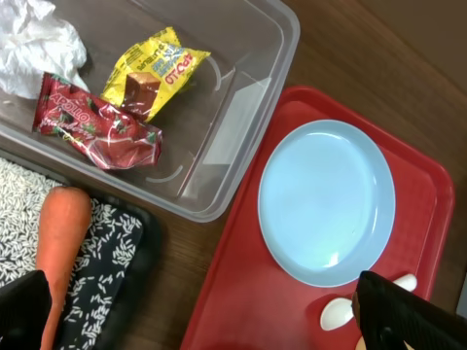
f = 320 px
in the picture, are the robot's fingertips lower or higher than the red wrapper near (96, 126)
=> lower
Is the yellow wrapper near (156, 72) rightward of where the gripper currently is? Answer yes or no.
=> no
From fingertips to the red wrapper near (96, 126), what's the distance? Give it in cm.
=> 20.5 cm
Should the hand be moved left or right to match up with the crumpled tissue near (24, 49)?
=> left
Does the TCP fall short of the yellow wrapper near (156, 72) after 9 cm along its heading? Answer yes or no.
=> yes
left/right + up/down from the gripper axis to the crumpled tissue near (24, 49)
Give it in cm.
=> 13.8 cm to the left and 5.4 cm up
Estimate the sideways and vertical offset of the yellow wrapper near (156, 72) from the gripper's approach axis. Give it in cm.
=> 4.2 cm to the left and 3.2 cm up
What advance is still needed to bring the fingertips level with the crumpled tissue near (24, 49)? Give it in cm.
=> 18.9 cm
